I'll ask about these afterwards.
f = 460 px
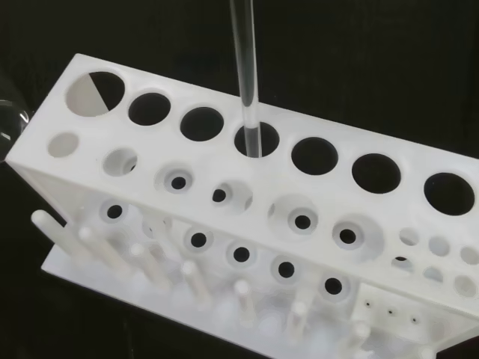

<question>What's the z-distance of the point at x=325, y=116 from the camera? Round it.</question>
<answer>0.33 m</answer>
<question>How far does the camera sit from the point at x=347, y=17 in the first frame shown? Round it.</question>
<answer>0.37 m</answer>
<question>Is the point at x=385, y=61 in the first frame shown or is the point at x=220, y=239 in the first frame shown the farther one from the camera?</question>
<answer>the point at x=385, y=61 in the first frame shown</answer>
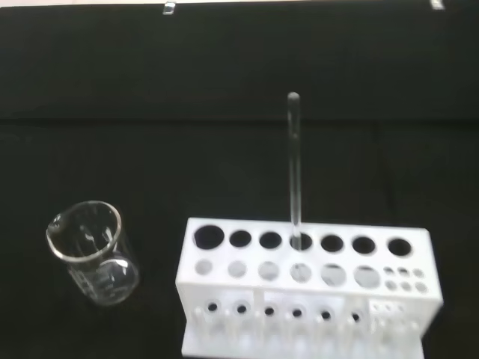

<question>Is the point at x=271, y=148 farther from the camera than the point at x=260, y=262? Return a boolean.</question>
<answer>true</answer>
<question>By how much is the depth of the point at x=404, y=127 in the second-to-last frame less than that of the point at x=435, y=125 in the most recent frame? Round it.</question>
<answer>0.33 m</answer>
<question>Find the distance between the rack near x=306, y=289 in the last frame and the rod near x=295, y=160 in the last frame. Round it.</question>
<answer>0.12 m</answer>
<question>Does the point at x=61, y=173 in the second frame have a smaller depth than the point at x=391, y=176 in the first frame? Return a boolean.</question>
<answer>false</answer>
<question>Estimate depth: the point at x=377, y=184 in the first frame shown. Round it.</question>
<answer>0.30 m</answer>
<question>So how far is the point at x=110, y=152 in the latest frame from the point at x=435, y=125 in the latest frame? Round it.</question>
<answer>0.46 m</answer>
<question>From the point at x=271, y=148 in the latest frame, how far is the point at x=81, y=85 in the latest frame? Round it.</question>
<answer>0.34 m</answer>
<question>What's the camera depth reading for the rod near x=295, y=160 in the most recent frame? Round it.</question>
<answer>0.36 m</answer>
